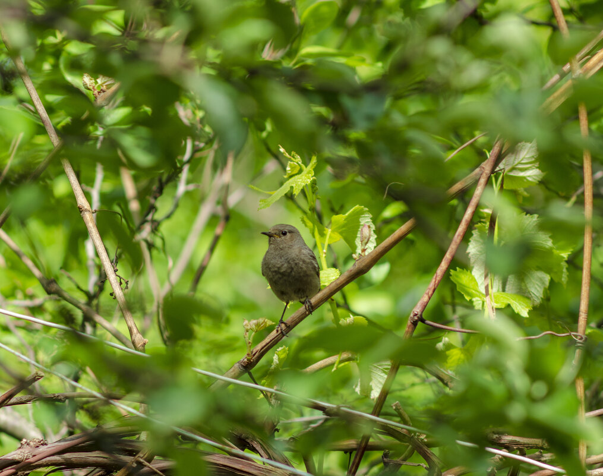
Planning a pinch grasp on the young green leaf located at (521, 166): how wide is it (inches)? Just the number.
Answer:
2.1
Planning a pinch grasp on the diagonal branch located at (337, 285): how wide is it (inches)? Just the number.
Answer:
0.5
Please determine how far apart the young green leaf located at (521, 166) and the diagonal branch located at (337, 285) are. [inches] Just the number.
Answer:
11.1
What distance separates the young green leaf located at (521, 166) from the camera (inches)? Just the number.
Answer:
38.6
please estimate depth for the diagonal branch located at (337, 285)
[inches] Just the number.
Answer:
34.9
